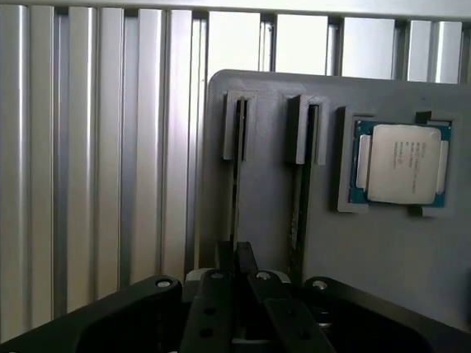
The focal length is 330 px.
Question: how far is the processor chip at pixel (x=401, y=163) from the grey holder at pixel (x=269, y=229) in real life
Round it.
Answer: 8cm

Question: How broad is the processor chip at pixel (x=401, y=163)? Round it.
Answer: 5cm

